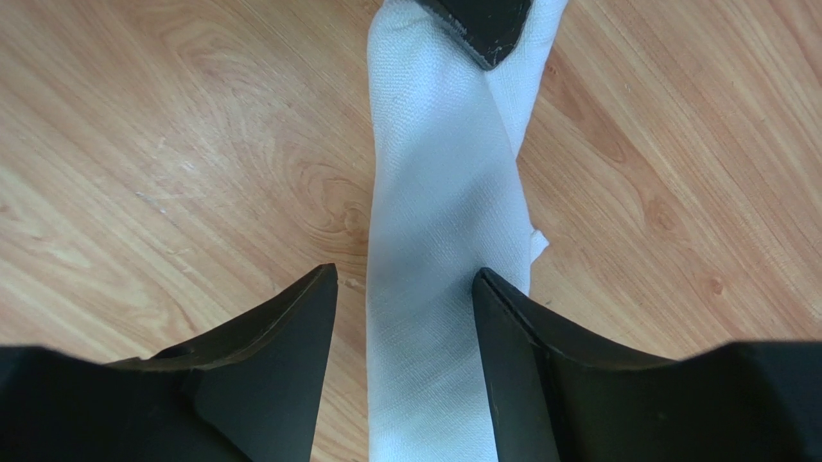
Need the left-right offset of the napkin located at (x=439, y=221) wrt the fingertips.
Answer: Right by 0.012 meters
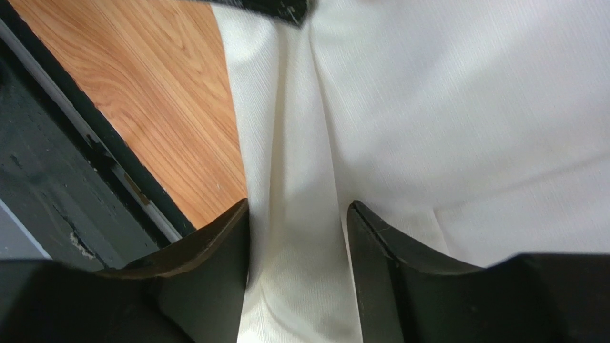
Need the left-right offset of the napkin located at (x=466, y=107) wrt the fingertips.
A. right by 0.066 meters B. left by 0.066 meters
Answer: A. right by 0.066 meters
